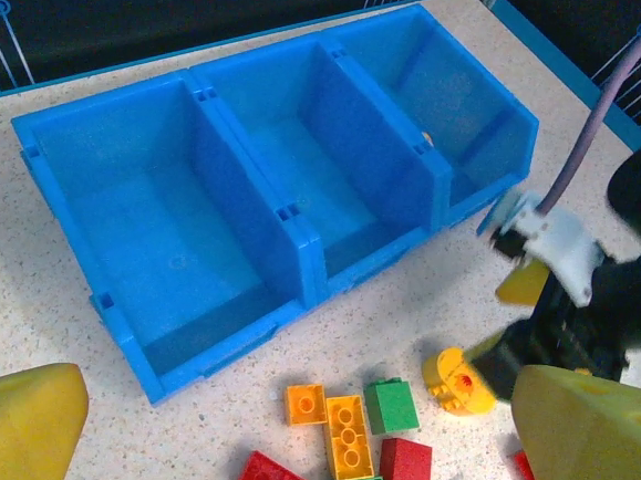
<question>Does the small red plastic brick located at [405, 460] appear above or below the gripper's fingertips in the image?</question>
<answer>The small red plastic brick located at [405, 460] appears below the gripper's fingertips in the image.</answer>
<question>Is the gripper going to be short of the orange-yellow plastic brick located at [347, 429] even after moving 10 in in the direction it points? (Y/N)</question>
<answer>N</answer>
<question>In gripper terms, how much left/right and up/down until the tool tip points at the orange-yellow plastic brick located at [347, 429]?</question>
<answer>Just 1.7 in right and 9.4 in down.</answer>
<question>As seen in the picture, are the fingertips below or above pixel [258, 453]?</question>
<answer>In the picture, the fingertips are above pixel [258, 453].</answer>
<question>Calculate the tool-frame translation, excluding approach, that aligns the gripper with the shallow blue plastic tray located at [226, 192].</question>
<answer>To center the shallow blue plastic tray located at [226, 192] on the tool axis, the gripper moves 2.7 in left and 3.2 in down.</answer>
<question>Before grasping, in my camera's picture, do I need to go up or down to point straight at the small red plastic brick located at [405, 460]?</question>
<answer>In the picture, down.</answer>
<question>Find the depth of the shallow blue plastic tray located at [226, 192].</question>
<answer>The shallow blue plastic tray located at [226, 192] sits about 16.2 in away.</answer>
